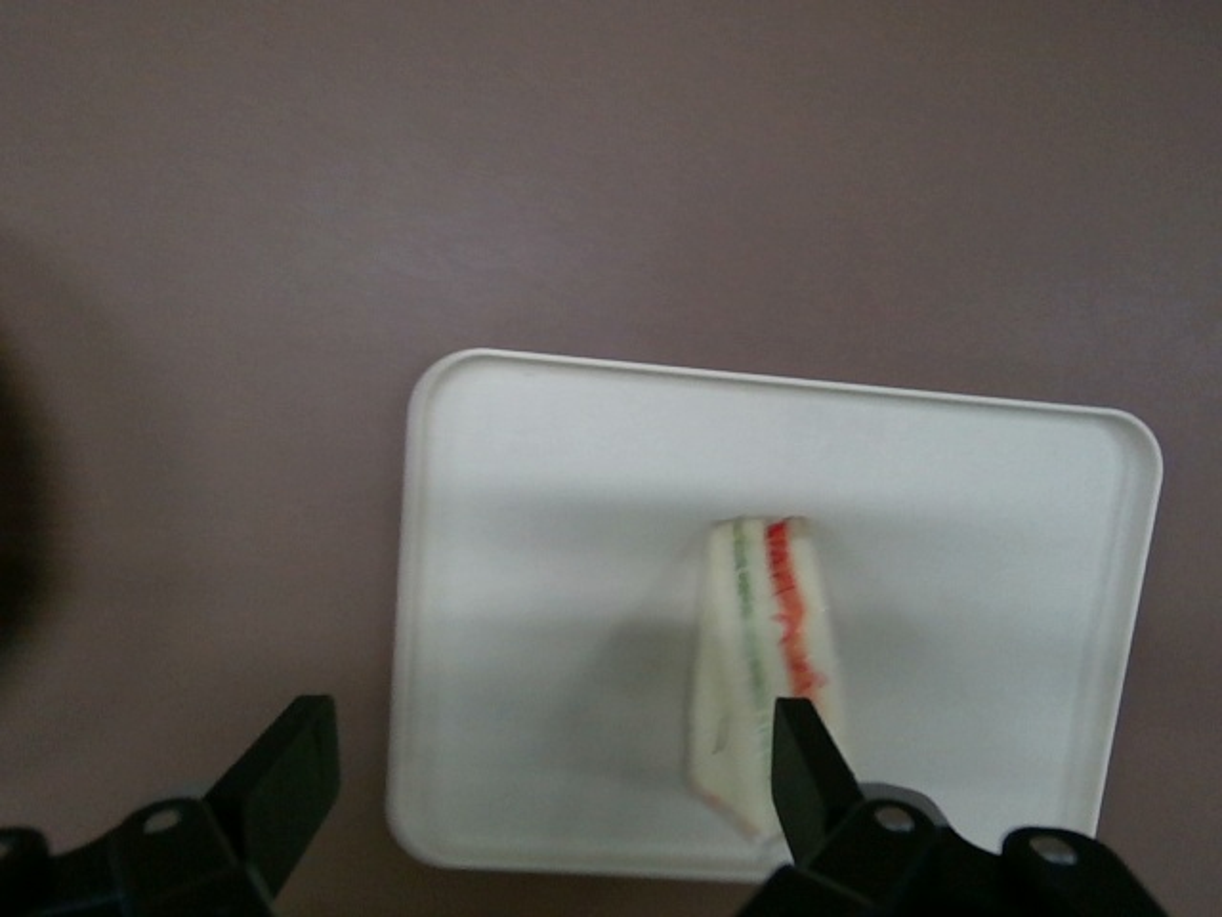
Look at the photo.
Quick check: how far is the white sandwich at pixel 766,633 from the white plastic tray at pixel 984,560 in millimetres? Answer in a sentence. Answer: The distance separating the white sandwich at pixel 766,633 and the white plastic tray at pixel 984,560 is roughly 136 millimeters.
